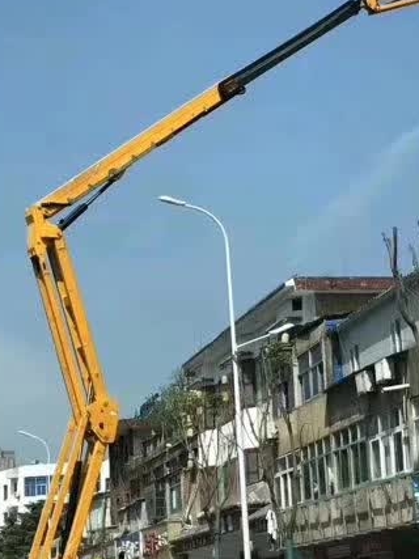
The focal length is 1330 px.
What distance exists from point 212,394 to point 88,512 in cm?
2906

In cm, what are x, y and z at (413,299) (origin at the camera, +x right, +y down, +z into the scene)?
(494, 48, 3229)

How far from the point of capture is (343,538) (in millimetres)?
37540

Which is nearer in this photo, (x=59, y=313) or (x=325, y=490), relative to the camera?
(x=59, y=313)

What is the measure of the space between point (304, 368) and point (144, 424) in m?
26.4

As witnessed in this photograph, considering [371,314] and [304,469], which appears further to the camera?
[304,469]

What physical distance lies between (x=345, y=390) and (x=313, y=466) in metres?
4.21

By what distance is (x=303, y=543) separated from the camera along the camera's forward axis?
41.0 m

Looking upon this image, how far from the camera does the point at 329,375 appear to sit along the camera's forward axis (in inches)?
1539

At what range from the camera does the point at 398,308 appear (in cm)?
3097

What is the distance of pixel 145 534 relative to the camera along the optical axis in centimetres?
6551

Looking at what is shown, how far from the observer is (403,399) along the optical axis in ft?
110

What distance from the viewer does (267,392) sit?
4642 cm

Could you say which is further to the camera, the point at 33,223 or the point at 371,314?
the point at 371,314

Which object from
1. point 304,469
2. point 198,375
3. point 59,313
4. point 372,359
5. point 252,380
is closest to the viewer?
point 59,313

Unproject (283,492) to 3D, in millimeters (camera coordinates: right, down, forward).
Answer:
(2461, 7094, 44371)

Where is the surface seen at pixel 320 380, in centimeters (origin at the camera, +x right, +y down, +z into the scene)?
(337, 306, 4051)

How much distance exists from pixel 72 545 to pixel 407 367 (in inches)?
476

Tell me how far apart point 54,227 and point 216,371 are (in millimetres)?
34217

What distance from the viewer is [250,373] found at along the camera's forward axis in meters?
50.2

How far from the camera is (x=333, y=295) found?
4711 centimetres

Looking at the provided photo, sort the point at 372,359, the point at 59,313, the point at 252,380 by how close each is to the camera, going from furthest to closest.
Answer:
the point at 252,380
the point at 372,359
the point at 59,313

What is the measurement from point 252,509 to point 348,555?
9084mm
